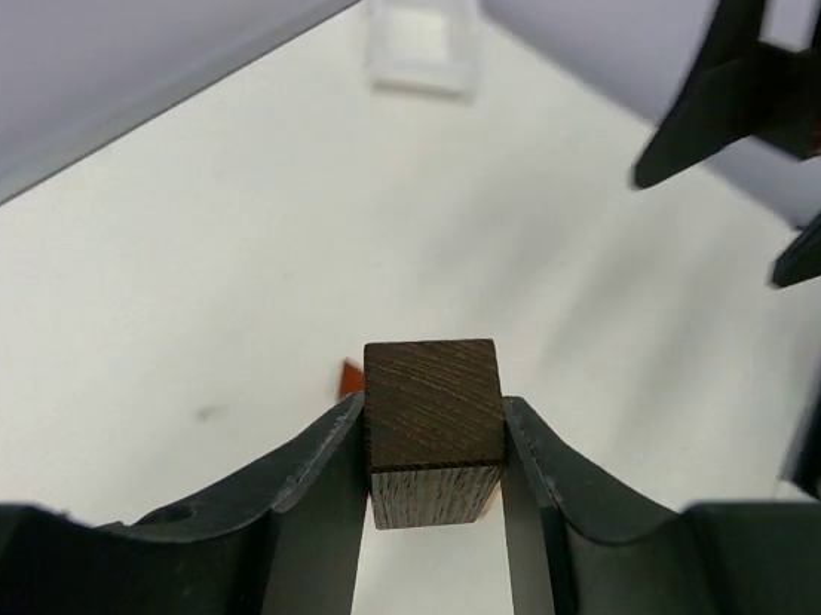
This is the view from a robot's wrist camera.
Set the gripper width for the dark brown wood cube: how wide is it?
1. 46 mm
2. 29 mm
2

